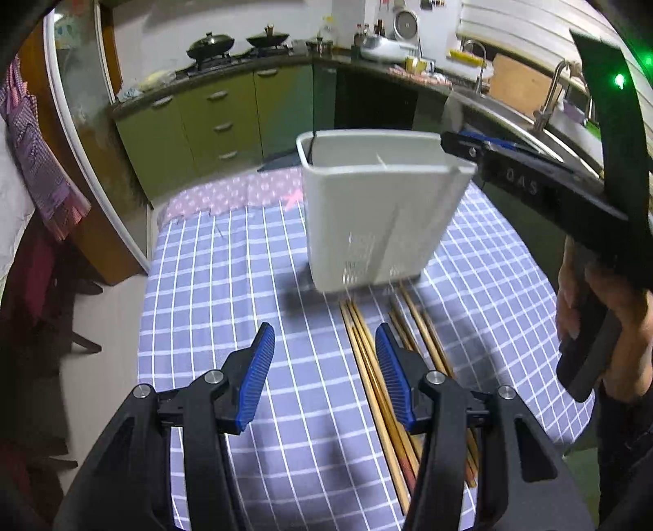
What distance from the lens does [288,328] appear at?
25.8cm

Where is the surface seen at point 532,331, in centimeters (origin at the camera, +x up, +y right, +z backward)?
(-8.6, 28.6, -24.8)

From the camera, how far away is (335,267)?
24.3cm

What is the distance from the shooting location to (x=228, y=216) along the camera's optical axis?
0.358 metres

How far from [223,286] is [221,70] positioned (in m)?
1.443

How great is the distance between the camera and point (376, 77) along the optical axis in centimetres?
90.4

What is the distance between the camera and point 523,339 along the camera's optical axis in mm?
242

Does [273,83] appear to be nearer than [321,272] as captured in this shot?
No

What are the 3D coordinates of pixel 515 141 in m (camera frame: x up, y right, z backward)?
(0.395, 0.596, -0.539)

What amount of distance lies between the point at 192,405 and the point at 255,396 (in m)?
0.028

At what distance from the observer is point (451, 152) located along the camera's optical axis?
0.512 ft

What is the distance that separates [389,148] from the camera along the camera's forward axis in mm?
206

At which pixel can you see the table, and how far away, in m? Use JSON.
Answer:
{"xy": [212, 286], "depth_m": 0.285}

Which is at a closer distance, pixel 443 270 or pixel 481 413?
pixel 481 413

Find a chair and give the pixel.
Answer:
(37, 302)

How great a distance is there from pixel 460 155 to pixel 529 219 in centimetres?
74.2

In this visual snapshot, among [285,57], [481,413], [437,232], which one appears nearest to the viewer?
[481,413]

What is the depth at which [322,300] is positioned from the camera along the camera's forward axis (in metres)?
0.278

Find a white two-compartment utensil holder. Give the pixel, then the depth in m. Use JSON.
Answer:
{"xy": [376, 213], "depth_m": 0.191}

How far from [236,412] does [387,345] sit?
0.219 feet
